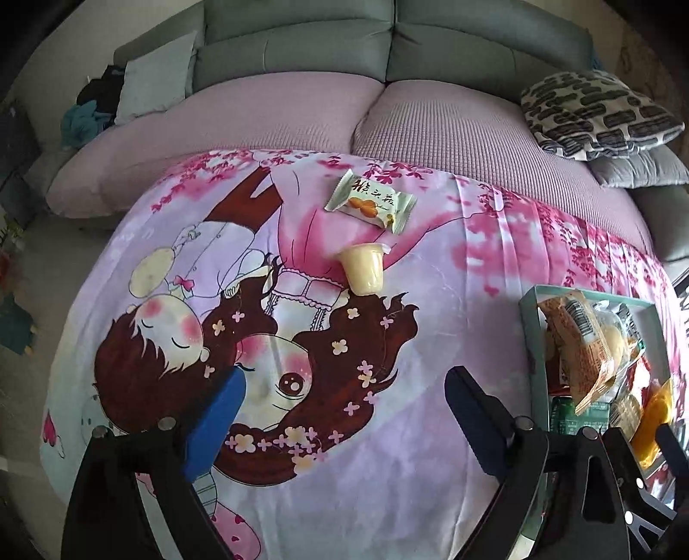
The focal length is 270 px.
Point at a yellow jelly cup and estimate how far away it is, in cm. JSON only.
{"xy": [364, 269], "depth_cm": 20.6}
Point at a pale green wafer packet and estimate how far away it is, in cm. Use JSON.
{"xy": [370, 200], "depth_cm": 25.2}
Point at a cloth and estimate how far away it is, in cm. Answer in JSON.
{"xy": [430, 430], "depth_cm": 16.7}
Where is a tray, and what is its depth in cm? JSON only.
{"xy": [528, 321], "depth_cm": 19.1}
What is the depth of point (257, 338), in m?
0.20
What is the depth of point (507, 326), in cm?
20.2
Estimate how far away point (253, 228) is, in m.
0.25
